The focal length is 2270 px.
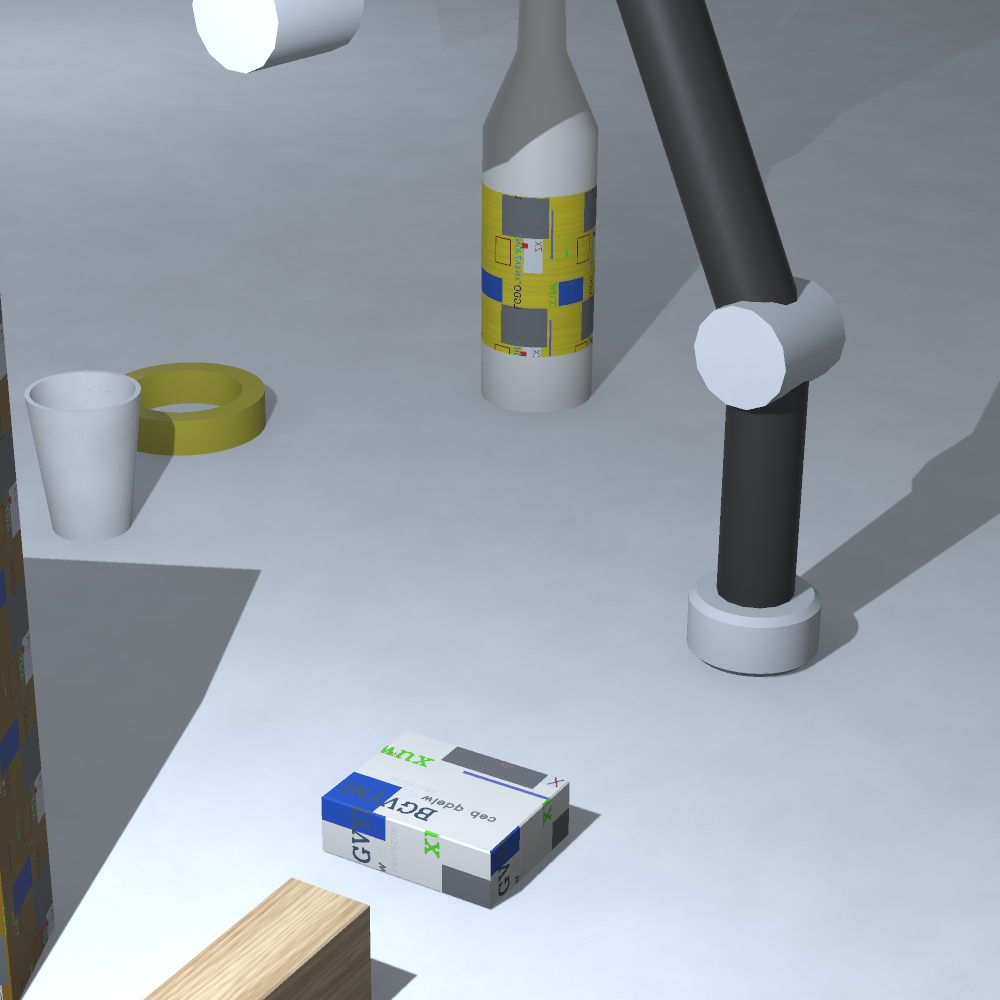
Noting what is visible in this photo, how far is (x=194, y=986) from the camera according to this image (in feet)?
2.847

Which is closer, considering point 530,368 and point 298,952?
point 298,952

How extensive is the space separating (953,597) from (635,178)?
847mm

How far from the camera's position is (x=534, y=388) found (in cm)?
152.4

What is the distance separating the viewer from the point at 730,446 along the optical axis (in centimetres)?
116.6

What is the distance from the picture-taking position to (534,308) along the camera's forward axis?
4.923 feet

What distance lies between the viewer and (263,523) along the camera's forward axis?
136.6 cm

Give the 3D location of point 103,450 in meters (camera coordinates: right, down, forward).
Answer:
(-0.229, -0.029, 1.313)

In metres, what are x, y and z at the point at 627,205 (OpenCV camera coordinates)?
(0.110, -0.255, 1.969)

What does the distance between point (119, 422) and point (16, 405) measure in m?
0.249

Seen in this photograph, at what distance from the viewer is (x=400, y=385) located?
157.5 cm

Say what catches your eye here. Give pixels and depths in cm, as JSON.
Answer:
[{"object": "cup", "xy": [86, 450], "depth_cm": 130.9}]

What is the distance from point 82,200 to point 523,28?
25.21 inches

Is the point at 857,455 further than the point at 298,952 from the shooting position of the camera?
Yes

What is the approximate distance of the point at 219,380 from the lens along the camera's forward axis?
5.017 feet

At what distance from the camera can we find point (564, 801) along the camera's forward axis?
104.2 centimetres

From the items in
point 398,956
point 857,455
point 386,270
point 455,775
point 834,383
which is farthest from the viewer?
point 386,270

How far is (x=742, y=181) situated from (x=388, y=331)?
1.930 ft
